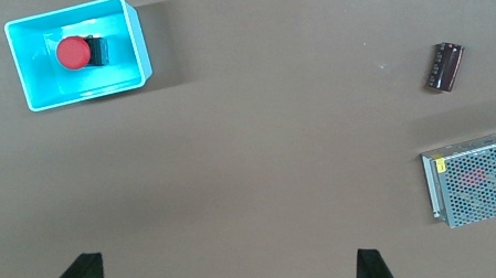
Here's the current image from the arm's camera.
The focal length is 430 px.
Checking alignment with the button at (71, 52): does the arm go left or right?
Left

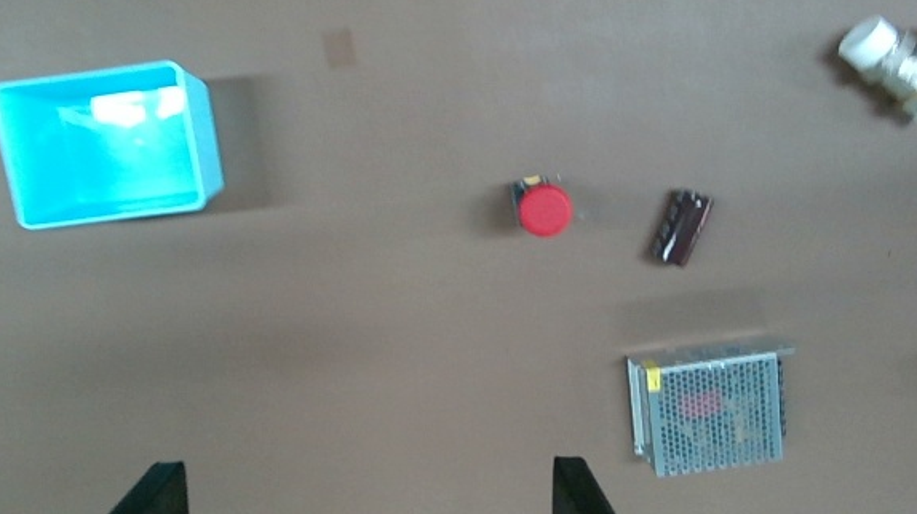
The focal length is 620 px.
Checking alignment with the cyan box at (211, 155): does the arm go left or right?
Left

